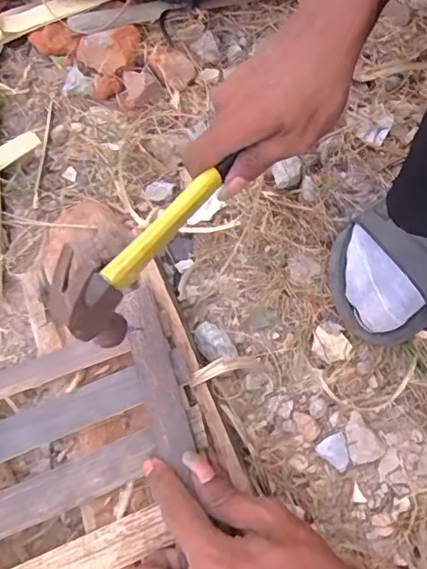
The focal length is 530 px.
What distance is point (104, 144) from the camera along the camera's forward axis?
1.786 ft

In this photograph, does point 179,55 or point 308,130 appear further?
point 179,55

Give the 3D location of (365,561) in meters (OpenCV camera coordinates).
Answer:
(0.111, 0.191, 0.424)

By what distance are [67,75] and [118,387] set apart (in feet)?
1.154

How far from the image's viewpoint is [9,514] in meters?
0.405

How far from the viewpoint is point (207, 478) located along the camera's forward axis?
0.378 metres

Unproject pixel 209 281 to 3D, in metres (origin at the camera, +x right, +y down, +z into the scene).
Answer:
(-0.003, -0.007, 0.498)

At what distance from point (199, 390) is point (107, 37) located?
14.77 inches

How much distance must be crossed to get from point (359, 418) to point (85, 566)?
0.693ft

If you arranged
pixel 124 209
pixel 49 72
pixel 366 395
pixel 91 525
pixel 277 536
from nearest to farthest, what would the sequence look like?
pixel 277 536 → pixel 91 525 → pixel 366 395 → pixel 124 209 → pixel 49 72

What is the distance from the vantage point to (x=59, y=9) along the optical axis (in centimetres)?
56.7

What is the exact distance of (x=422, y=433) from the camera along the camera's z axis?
1.450 feet

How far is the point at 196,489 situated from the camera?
0.378 metres

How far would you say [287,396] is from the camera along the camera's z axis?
0.462m

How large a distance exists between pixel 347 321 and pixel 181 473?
17.2 centimetres

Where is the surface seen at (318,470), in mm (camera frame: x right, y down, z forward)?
(84, 138, 448)

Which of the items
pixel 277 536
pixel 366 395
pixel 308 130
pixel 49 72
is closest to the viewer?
pixel 308 130

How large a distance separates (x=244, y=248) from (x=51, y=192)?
20.2cm

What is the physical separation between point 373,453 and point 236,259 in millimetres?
191

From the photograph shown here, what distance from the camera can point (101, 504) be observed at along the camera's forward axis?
1.356 ft

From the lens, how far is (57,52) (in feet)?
1.885

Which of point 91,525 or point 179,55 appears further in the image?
point 179,55

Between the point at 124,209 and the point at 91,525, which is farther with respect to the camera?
the point at 124,209
